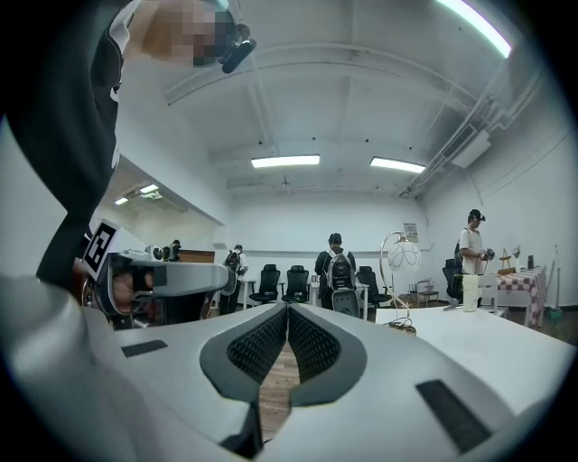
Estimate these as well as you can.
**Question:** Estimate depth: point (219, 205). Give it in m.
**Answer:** 3.06 meters

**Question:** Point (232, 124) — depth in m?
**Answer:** 1.98 meters

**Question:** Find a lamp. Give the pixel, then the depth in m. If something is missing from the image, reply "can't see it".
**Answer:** (401, 256), 0.39 meters

